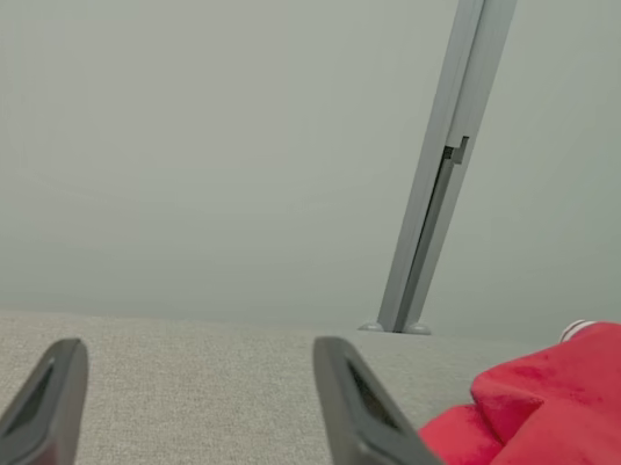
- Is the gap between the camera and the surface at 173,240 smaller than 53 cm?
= no
